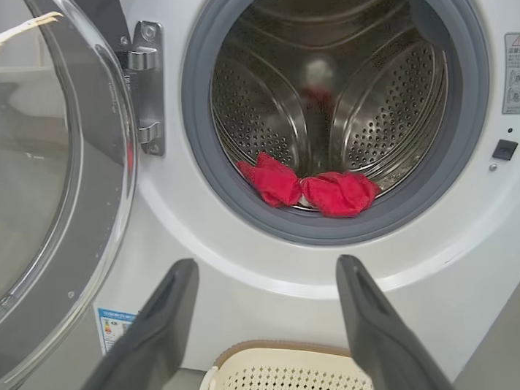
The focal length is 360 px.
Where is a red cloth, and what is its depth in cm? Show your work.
Position in the image: (341, 193)
Opposite edges: (303, 194), (377, 194)
Apparent size = 377 − 303 = 74 px
True size ≈ 10.5 cm
Depth = focal length × true size / apparent size = 360 × 10.5 / 74 = 51.1 cm
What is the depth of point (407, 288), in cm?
49.0
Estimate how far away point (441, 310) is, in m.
0.496
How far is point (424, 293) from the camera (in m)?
0.489
